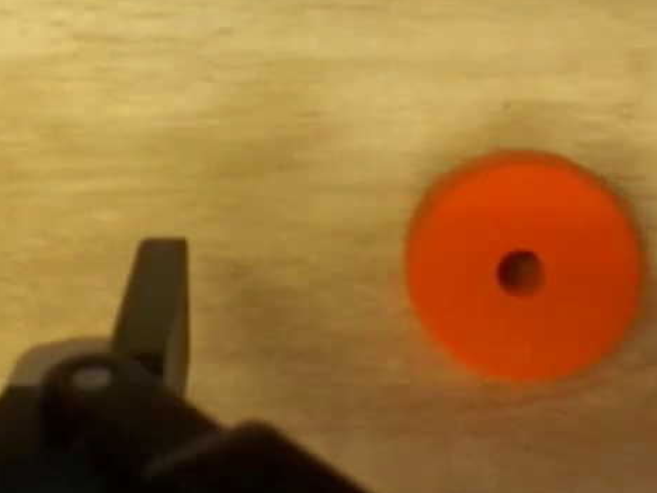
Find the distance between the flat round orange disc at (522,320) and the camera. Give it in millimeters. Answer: Roughly 169 mm from the viewpoint.
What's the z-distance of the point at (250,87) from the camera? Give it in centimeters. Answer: Its depth is about 17.1 cm.
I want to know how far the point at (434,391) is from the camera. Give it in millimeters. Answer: Roughly 183 mm from the viewpoint.
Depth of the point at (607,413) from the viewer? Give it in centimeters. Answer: Close to 18.2 cm.
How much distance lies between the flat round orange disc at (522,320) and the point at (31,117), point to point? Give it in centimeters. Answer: Around 8.9 cm, point to point.
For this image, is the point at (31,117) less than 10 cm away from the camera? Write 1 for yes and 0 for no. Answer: 0
